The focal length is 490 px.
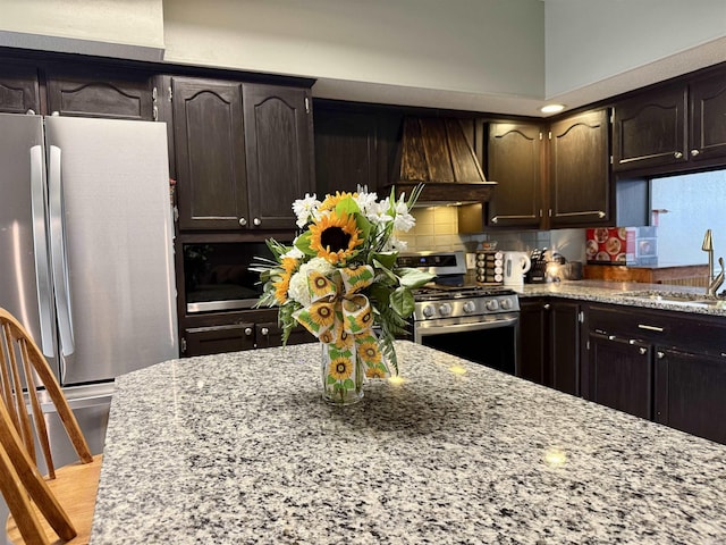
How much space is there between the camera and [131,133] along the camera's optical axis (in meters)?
2.05

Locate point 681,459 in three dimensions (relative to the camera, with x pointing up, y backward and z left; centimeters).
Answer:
(-29, -75, -49)

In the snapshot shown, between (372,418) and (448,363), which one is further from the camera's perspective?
(448,363)

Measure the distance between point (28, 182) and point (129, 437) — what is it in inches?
57.7

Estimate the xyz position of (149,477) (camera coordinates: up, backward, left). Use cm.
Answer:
(-31, -74, 33)

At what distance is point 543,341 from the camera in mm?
3283

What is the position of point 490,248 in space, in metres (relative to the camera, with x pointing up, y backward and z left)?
(0.19, -3.73, -0.98)

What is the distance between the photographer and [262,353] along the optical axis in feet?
5.21

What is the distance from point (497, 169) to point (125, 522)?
336 cm

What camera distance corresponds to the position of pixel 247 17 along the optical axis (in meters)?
2.47

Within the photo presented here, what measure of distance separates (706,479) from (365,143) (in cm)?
281

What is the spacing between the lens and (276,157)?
2.63 metres

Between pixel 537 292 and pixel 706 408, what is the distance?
115 centimetres

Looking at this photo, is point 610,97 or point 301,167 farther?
point 610,97

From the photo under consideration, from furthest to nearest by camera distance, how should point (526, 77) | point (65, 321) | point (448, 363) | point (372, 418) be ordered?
1. point (526, 77)
2. point (65, 321)
3. point (448, 363)
4. point (372, 418)

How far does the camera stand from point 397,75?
2.80m

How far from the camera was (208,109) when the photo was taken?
250cm

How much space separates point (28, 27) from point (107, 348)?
1.36 m

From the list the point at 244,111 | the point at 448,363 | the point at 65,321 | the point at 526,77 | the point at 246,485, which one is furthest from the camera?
the point at 526,77

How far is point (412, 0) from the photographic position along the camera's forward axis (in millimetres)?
2805

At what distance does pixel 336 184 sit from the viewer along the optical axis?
124 inches

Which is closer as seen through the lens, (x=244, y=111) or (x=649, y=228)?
(x=244, y=111)

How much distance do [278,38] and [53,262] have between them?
61.2 inches
